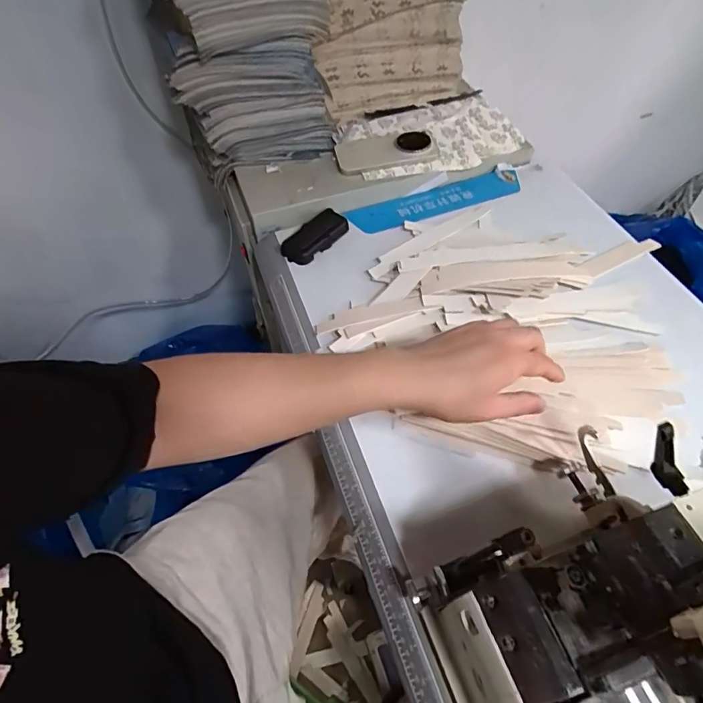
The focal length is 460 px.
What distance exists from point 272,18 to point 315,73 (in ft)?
0.276

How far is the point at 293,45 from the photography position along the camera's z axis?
63.1cm

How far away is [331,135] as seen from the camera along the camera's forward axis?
758 millimetres

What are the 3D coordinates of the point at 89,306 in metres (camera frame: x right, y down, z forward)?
(-0.640, -0.110, 1.132)

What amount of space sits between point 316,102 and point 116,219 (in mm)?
586

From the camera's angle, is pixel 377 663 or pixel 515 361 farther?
pixel 377 663

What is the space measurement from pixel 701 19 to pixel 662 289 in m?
1.044

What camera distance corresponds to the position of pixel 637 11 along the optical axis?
105.2 centimetres

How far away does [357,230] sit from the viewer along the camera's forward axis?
699mm

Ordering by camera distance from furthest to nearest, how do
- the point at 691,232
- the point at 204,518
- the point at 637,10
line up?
1. the point at 691,232
2. the point at 637,10
3. the point at 204,518

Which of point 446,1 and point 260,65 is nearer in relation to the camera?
point 260,65

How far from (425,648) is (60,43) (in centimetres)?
90.3

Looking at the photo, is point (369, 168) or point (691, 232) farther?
point (691, 232)

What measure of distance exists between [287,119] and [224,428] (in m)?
0.519

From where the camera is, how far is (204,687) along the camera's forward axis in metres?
0.388

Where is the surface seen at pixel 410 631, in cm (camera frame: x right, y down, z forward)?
(5.3, 24.9, 41.3)

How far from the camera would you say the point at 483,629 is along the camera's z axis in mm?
311

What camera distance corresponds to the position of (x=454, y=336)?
1.386 feet

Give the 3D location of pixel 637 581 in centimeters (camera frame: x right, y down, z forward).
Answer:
(18.8, 15.1, 30.4)

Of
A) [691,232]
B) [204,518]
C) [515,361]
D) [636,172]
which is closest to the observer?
[515,361]

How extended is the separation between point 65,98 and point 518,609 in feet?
3.203

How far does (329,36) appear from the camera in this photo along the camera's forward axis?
0.674 metres

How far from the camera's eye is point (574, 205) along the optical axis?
68.7 cm
